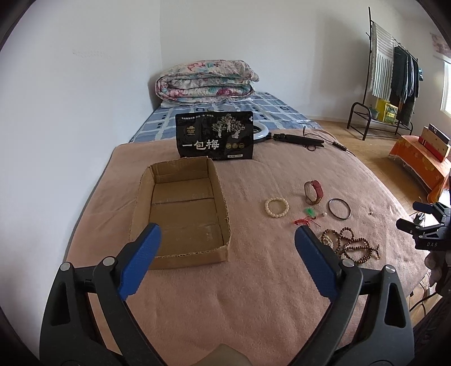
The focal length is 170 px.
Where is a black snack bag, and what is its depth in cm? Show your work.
Location: (215, 135)
Edges: (176, 135), (253, 135)
Size in the image = 253 − 176 = 77 px
True size ≈ 23.5 cm
Depth = focal length × true size / size in the image = 170 × 23.5 / 77 = 51.9 cm
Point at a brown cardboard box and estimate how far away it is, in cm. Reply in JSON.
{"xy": [180, 196], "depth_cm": 41.3}
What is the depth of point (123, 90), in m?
0.646
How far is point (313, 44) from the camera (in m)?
1.304
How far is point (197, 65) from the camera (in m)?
1.015
